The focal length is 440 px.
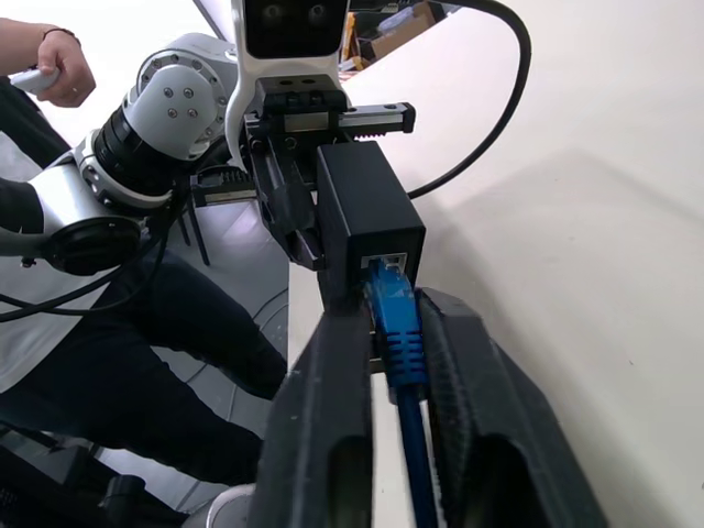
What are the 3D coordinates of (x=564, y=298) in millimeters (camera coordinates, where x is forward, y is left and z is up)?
(198, -100, -16)

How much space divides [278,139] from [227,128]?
0.04m

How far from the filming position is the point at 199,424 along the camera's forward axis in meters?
0.72

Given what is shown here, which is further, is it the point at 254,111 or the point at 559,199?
the point at 559,199

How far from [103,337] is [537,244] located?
1.958 ft

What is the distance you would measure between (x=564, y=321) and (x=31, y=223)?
298mm

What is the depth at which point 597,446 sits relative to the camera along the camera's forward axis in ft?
0.50

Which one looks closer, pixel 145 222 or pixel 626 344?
pixel 626 344

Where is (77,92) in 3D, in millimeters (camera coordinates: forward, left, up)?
(622, 391, 248)

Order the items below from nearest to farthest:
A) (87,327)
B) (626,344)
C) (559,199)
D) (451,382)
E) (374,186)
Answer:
(451,382)
(374,186)
(626,344)
(559,199)
(87,327)

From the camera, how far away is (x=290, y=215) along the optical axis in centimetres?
13.7

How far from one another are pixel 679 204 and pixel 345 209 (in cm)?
18.0

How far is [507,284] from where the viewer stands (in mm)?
221

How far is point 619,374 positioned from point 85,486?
2.237 feet

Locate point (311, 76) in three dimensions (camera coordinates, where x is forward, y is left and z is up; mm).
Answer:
(183, 15, 79)

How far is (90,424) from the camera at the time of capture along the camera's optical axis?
0.60 meters

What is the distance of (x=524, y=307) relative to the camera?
8.13 inches

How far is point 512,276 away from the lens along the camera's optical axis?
0.22m

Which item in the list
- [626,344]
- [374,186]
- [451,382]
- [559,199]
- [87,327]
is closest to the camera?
[451,382]

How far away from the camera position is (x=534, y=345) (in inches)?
7.51

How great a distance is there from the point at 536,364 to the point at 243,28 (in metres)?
0.18

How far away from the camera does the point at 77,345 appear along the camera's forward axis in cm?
58.4

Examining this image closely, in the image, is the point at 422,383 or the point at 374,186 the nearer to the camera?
the point at 422,383
